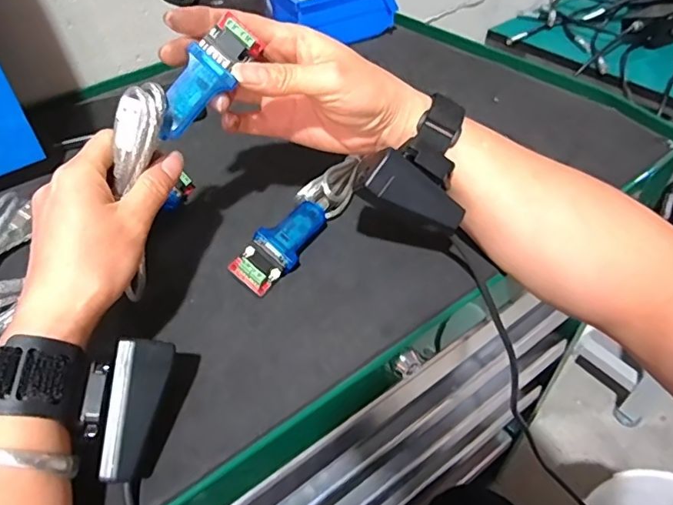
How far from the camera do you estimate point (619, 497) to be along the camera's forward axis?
98.5 cm

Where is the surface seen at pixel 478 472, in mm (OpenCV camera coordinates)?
(208, 329, 810)

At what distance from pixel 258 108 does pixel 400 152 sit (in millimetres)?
106

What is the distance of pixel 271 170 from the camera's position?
46.2cm

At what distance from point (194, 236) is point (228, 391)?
144mm

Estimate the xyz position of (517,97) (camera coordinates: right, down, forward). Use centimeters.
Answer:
(18.3, -16.0, 54.1)

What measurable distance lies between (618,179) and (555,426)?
911mm

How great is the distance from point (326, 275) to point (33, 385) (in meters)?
0.20

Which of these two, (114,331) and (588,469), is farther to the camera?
(588,469)

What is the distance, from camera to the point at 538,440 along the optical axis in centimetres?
124.0

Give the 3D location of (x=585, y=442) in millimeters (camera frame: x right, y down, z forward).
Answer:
(542, 416, 1211)

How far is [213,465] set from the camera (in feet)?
0.90

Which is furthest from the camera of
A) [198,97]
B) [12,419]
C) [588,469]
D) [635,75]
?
[588,469]

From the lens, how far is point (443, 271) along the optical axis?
37.2cm

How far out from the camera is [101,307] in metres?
0.25

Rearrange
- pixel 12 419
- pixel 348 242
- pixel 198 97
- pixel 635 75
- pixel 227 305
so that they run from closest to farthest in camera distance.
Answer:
pixel 12 419, pixel 198 97, pixel 227 305, pixel 348 242, pixel 635 75

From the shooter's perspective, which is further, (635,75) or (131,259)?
(635,75)

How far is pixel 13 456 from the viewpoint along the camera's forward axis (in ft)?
0.68

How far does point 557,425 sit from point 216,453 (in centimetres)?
114.5

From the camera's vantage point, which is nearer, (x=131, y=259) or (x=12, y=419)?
(x=12, y=419)

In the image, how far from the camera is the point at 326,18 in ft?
1.97

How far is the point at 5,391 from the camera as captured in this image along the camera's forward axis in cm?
20.9

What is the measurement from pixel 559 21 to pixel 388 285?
0.84 m
